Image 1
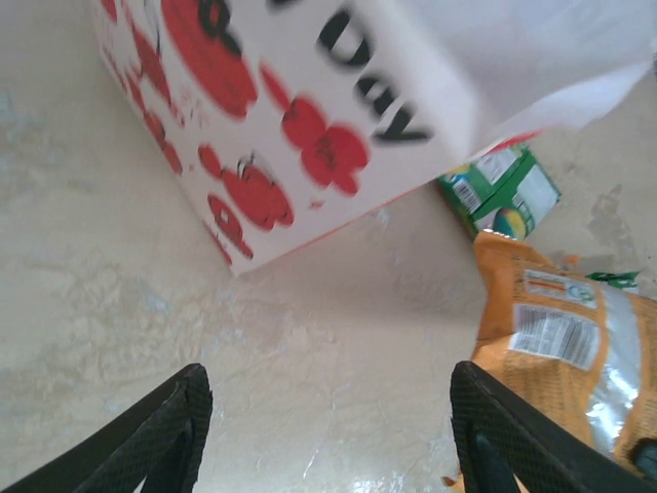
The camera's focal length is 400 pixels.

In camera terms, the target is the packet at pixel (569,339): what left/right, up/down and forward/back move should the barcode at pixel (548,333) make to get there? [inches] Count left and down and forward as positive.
-0.4, +0.1, -0.1
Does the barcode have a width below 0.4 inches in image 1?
no
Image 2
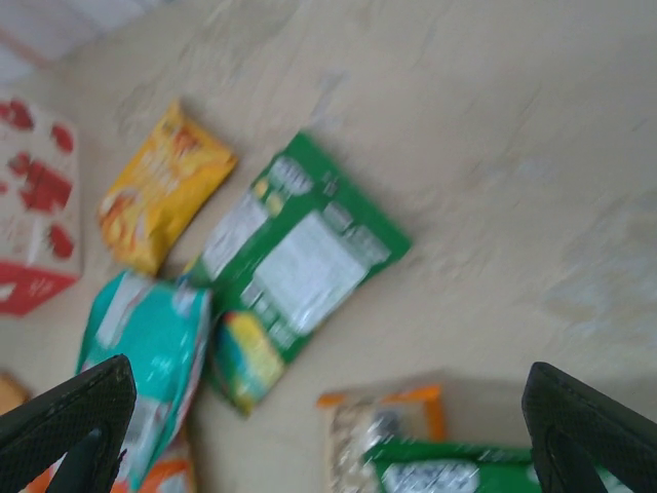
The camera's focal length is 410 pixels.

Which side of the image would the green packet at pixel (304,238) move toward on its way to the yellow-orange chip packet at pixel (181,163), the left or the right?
left
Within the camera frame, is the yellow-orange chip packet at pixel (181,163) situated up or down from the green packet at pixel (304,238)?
up
